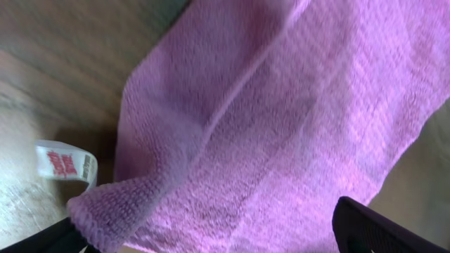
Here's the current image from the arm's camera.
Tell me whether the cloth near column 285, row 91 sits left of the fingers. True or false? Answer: false
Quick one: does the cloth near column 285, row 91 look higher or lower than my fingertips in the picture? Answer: In the picture, the cloth near column 285, row 91 appears higher than the fingertips.
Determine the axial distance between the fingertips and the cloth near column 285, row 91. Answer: Looks like 7.3 centimeters.
